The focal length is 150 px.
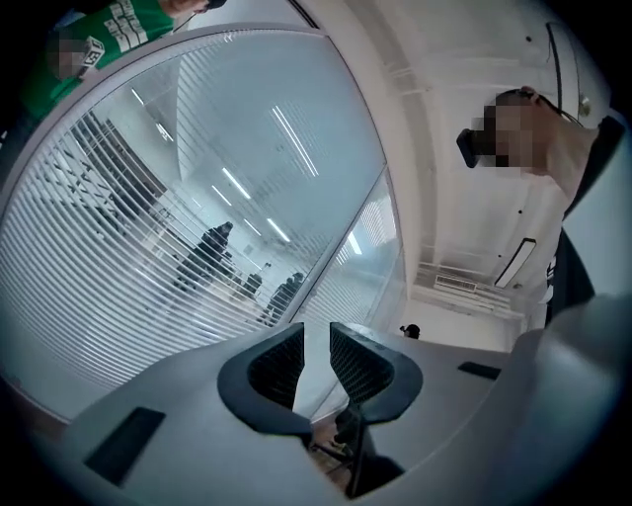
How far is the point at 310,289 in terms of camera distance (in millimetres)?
693

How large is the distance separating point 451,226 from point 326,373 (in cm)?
289.9

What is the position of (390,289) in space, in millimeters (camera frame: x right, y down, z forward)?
(950, 468, 1725)

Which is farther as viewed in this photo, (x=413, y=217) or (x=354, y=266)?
(x=413, y=217)

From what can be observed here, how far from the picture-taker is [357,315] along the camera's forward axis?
115.5 centimetres

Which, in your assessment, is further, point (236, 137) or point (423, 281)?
point (423, 281)

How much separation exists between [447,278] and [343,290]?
308.6 cm

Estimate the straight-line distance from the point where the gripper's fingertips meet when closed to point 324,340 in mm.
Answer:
926

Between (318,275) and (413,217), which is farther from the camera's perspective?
(413,217)

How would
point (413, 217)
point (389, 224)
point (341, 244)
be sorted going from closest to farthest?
point (341, 244)
point (389, 224)
point (413, 217)

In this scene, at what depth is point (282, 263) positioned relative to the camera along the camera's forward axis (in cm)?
58.8

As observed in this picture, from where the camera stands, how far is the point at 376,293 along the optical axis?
137.0 cm

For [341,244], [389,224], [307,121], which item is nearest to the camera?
[307,121]

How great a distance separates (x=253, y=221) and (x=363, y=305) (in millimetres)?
1119

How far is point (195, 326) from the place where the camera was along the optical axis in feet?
1.232

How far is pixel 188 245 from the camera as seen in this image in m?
0.345

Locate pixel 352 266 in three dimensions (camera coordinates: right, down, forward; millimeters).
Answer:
(239, 93, 933)

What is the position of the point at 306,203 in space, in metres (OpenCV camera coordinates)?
(-0.034, -0.207, 0.616)

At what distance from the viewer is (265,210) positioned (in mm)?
497

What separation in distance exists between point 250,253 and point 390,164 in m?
1.327

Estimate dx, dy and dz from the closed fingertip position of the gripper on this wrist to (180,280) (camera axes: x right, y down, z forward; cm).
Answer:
(-39.2, 2.8, 23.0)

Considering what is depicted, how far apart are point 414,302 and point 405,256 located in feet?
7.132

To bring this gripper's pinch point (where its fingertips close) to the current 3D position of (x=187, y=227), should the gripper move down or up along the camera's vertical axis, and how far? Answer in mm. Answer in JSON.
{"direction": "up", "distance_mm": 119}

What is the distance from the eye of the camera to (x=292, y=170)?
535 mm

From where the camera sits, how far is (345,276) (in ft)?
2.921

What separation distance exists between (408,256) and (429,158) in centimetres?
147.9

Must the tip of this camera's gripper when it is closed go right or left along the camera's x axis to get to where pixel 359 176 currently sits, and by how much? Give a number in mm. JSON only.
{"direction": "right", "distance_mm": 271}
